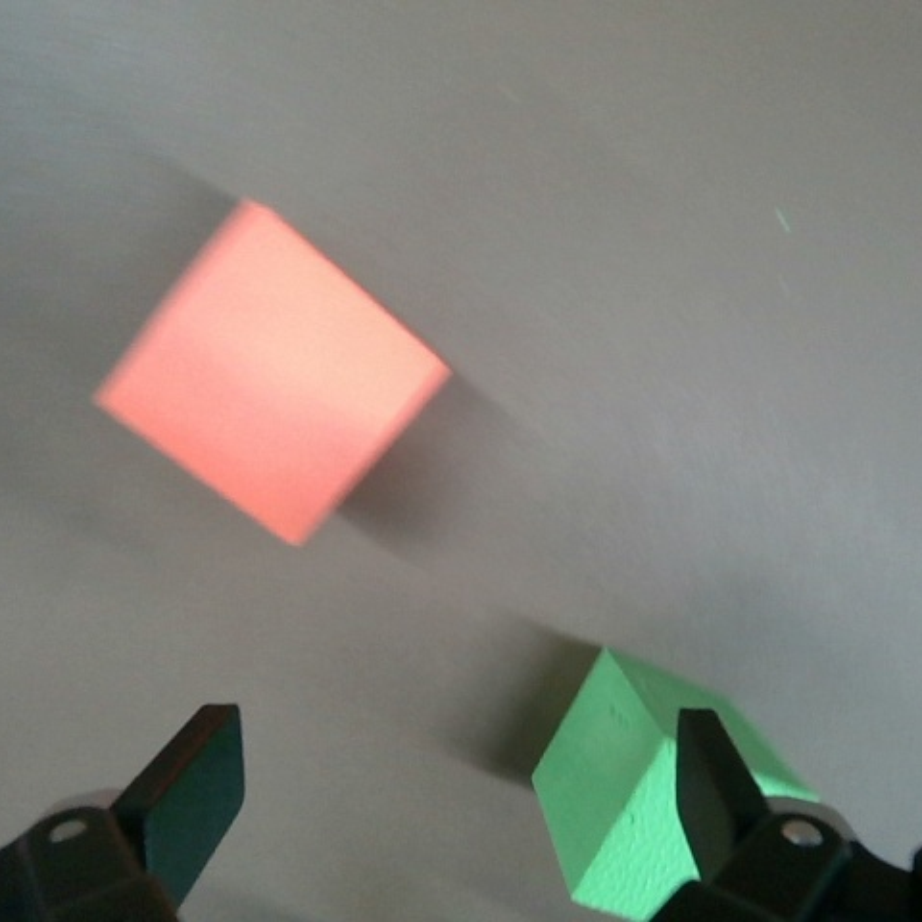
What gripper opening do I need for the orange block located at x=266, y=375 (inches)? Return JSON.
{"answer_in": 2.4}
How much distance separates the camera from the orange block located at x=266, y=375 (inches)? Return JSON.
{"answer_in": 7.1}
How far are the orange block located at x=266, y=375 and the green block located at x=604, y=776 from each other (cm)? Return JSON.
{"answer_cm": 16.0}
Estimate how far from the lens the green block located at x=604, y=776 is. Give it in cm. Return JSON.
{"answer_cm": 23.5}
